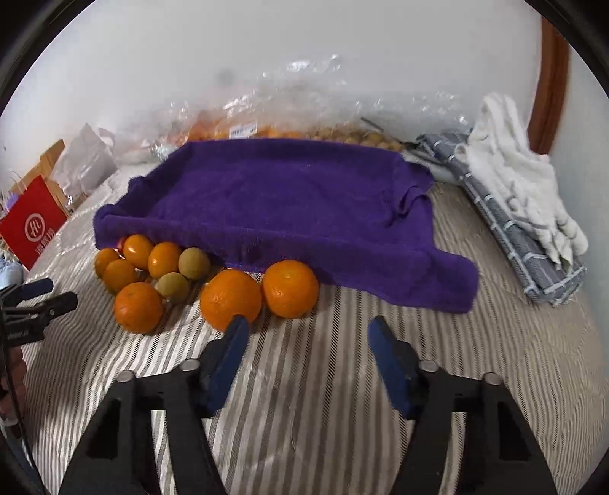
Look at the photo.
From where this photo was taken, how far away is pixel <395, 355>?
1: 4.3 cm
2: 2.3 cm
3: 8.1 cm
3
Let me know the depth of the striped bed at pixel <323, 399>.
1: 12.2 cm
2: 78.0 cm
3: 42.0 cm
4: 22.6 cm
1
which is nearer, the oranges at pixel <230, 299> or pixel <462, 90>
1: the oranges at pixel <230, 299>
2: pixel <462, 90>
1
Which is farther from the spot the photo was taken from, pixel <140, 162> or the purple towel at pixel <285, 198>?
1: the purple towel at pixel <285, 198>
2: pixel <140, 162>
2
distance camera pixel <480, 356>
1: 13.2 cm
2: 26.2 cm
1
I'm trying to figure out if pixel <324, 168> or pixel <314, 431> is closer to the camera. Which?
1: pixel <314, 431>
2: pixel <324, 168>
1
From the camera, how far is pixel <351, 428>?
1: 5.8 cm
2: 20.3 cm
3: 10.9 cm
3
